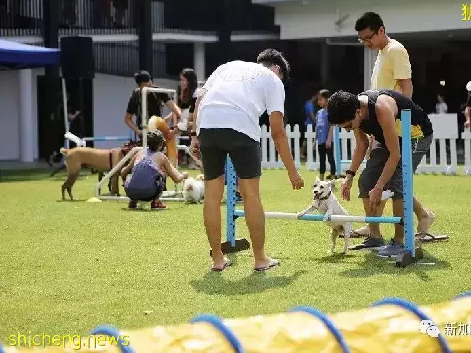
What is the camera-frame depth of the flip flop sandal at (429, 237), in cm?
753.9
